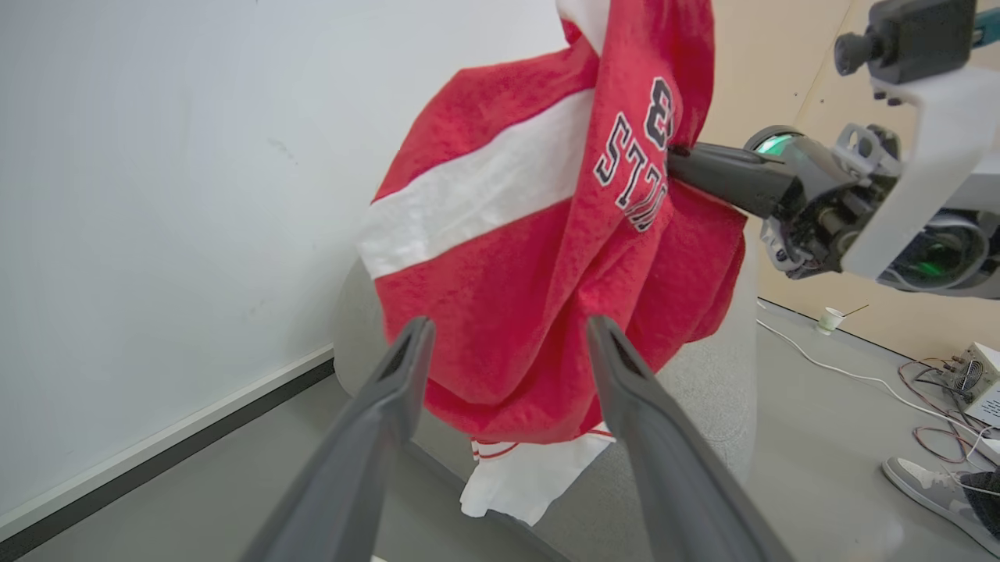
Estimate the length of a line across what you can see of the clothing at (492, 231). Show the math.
Actual size ~ 18.3 cm
Endpoints: (360, 253), (706, 198)
Apparent size = sqrt((706 - 360)**2 + (253 - 198)**2) = 350 px
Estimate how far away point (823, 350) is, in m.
1.330
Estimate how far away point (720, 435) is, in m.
0.380
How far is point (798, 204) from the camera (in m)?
0.198
